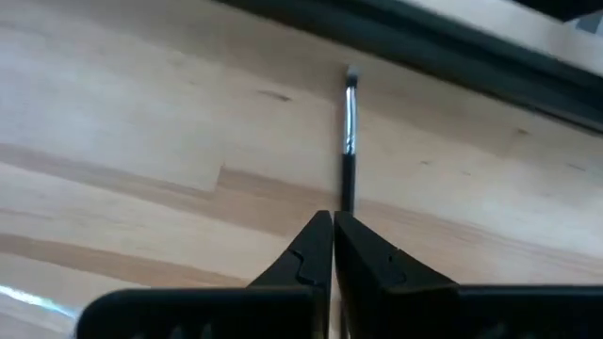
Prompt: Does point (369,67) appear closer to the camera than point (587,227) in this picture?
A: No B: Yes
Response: B

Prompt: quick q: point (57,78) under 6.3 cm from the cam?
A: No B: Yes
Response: A

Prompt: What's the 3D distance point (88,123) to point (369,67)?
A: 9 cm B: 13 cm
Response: B

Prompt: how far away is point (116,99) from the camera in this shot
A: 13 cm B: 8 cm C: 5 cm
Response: A

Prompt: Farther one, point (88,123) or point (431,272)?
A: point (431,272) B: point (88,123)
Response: B

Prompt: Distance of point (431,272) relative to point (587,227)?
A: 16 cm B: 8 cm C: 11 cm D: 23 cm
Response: A

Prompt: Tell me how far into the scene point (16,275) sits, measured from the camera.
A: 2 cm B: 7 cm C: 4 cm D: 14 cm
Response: D

